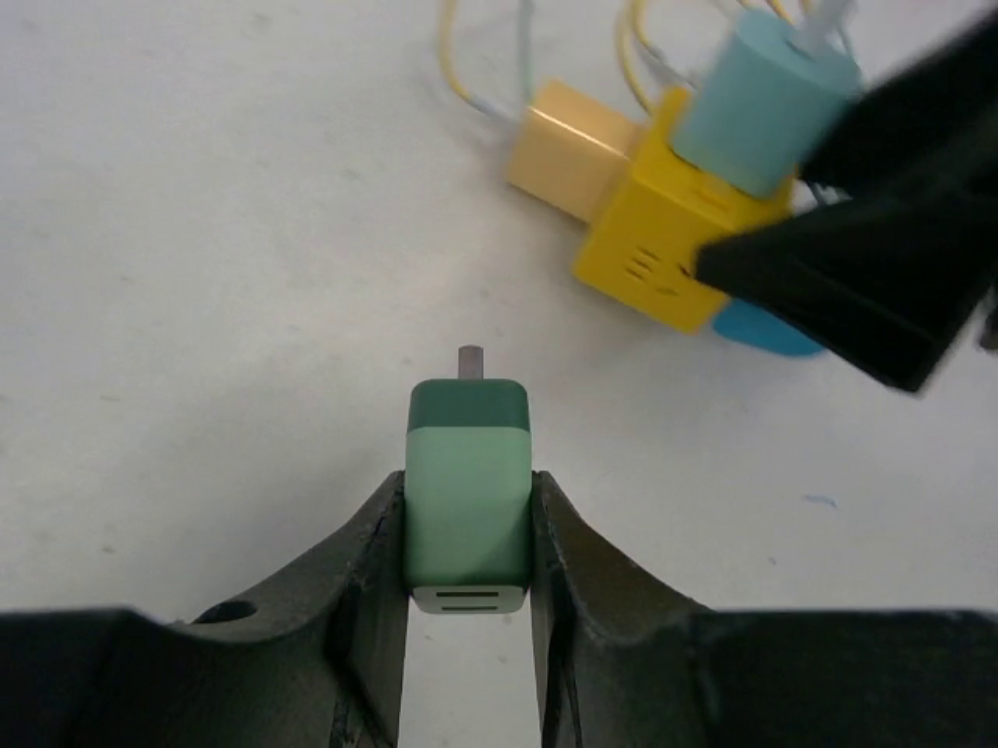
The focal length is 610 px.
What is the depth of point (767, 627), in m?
0.03
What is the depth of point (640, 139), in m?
0.23
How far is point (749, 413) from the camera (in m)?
0.30
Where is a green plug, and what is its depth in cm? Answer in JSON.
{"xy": [470, 421], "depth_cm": 12.7}
